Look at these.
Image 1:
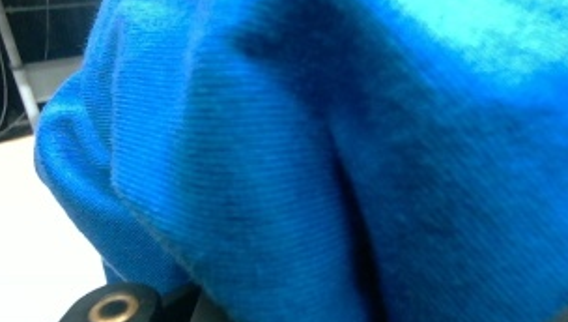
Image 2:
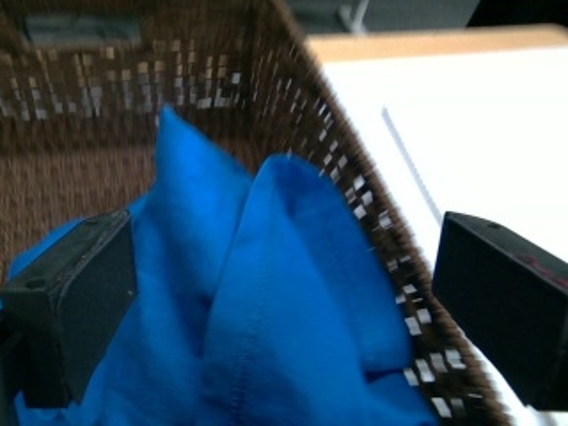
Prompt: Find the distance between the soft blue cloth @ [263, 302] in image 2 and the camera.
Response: About 5.4 inches

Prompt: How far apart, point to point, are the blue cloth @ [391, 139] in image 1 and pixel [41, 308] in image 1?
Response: About 11.4 inches

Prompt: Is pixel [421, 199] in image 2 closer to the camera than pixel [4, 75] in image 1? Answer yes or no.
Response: Yes

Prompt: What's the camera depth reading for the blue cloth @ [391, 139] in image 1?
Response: About 2.1 inches

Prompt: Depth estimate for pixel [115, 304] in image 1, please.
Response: About 2.9 inches

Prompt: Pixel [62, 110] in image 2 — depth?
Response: About 11.5 inches

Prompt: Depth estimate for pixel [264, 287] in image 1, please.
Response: About 2.4 inches

